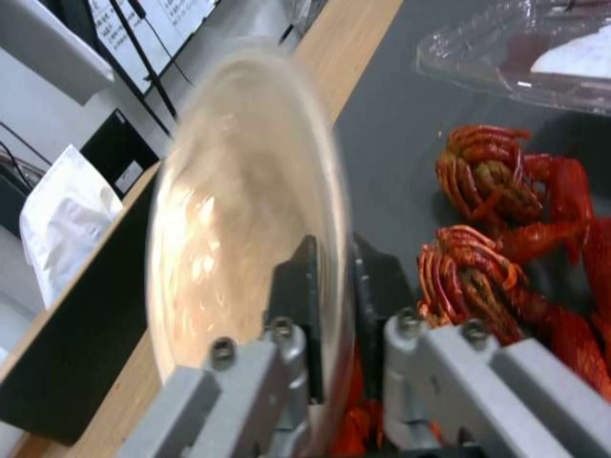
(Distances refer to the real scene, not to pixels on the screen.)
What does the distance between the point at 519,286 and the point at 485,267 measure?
1.4 centimetres

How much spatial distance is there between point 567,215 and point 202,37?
2.611m

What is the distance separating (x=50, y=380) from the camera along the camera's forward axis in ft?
0.873

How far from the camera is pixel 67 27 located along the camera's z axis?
31.38 inches

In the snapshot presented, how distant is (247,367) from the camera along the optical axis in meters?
0.079

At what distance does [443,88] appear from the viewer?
0.239 metres

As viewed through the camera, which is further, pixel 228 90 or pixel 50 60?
pixel 50 60

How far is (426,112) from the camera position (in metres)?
0.237

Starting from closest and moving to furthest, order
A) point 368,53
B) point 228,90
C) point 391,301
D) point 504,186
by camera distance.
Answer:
point 391,301 → point 504,186 → point 228,90 → point 368,53

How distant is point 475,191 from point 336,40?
0.357 m

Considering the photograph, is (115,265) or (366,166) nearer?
(366,166)

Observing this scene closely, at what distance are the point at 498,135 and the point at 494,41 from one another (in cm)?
9.7

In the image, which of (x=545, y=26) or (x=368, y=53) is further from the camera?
(x=368, y=53)

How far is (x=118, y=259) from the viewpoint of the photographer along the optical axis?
0.301 metres

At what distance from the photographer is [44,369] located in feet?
0.862

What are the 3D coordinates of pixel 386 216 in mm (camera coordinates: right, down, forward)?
(55, -8, 210)

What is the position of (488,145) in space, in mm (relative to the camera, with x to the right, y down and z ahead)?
(95, -34, 159)

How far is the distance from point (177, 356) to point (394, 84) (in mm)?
247

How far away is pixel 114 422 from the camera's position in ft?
0.928

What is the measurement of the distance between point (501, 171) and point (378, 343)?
105 millimetres

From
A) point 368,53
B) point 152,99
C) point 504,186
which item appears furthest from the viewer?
point 152,99

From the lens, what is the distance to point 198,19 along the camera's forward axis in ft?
6.972

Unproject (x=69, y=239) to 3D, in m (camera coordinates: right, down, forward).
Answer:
(-0.242, 0.005, 0.314)
